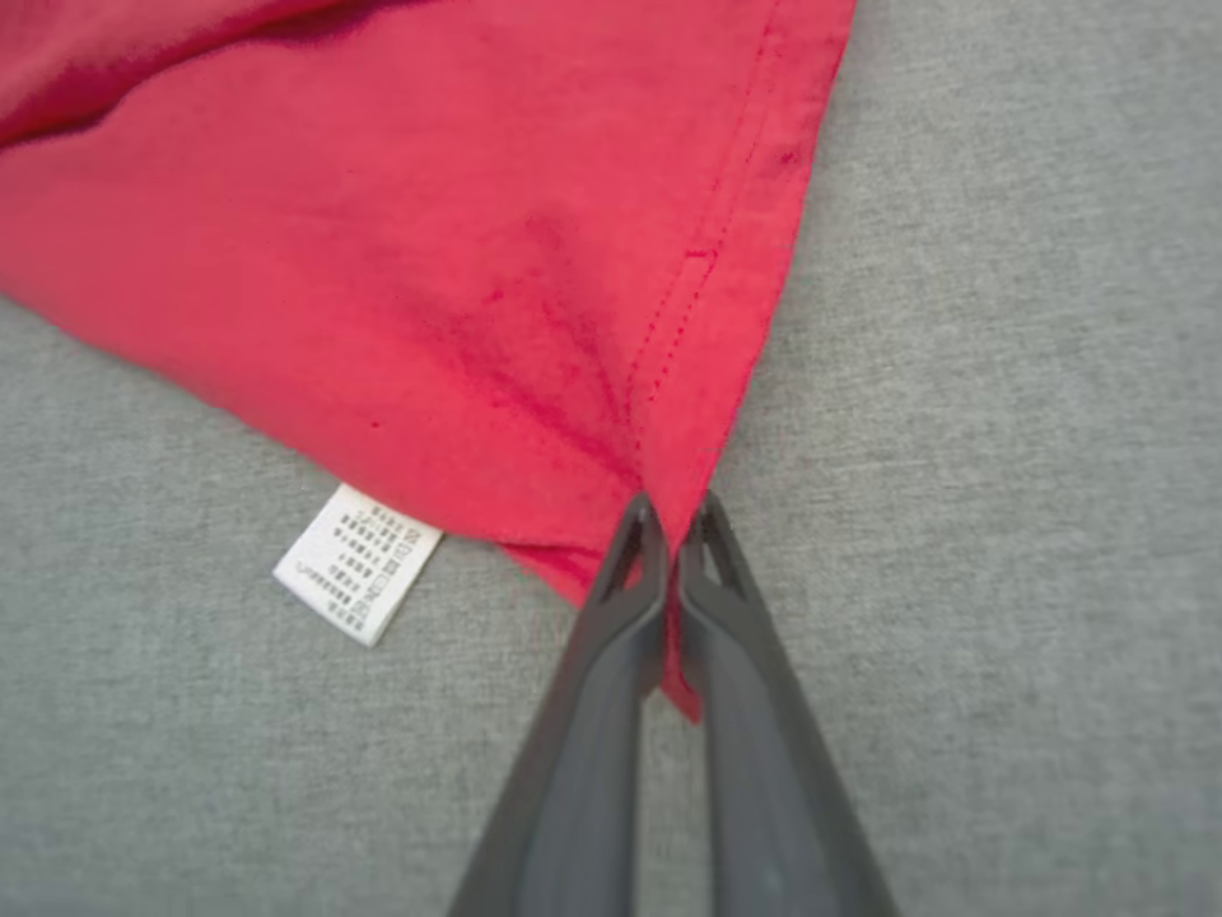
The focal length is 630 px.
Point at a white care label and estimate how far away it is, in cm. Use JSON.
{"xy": [351, 564], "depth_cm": 11.9}
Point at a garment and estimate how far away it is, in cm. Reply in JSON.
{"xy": [414, 218], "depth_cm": 13.9}
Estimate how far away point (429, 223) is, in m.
0.138
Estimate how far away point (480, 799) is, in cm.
10.2
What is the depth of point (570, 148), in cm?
13.9
